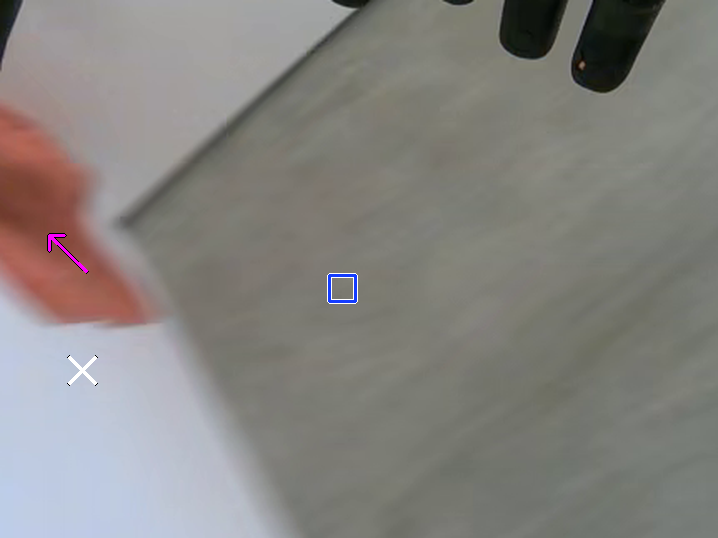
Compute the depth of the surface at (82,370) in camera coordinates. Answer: 0.541 m
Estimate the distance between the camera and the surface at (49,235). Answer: 0.614 m
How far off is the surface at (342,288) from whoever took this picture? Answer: 0.781 m
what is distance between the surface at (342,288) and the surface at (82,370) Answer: 0.325 m
